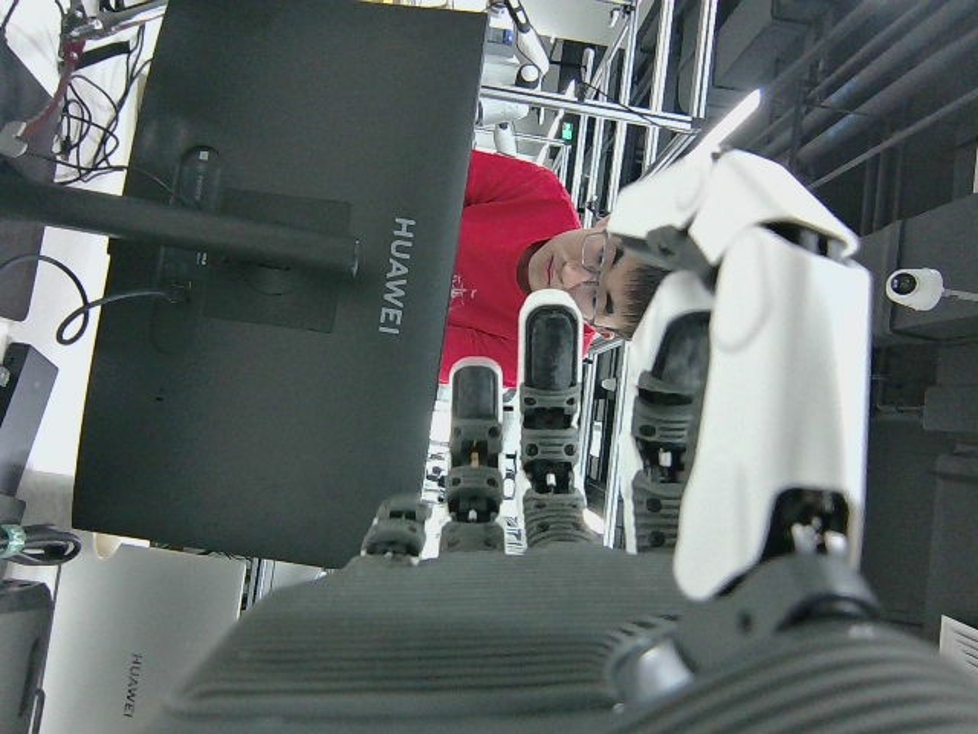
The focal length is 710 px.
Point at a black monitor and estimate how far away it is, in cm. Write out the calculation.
Location: (260, 409)
Endpoints: (111, 248), (448, 297)
Apparent size = √((448 - 111)² + (297 - 248)²) = 341 px
Actual size ≈ 32.2 cm
Depth = focal length · actual size / apparent size = 710 · 32.2 / 341 = 67.0 cm
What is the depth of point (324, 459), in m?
0.63
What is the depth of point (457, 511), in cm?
20.6
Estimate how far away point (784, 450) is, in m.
0.10
